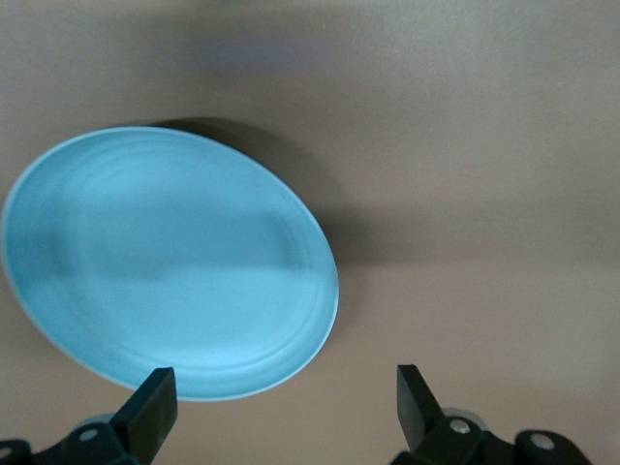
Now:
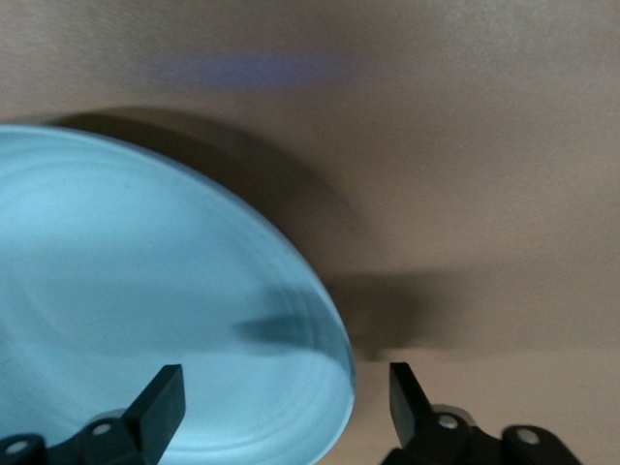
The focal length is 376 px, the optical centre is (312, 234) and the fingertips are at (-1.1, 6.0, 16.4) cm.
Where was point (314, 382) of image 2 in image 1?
[308, 307]
